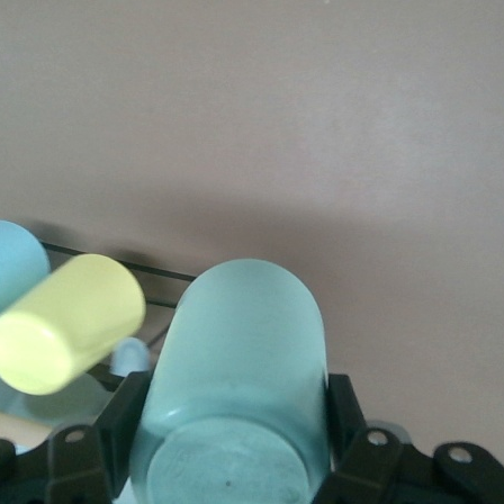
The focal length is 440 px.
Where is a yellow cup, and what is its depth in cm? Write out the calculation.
Location: (66, 324)
Opposite edges: (36, 287), (95, 363)
Apparent size = sqrt((95 - 36)^2 + (363 - 287)^2) = 96 px
Actual size: about 6.1 cm
Depth = focal length * actual size / apparent size = 440 * 6.1 / 96 = 28.0 cm
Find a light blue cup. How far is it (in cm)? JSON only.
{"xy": [231, 431], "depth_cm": 11.5}
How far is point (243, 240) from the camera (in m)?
0.40
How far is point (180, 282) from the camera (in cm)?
40.9
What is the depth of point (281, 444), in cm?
11.6
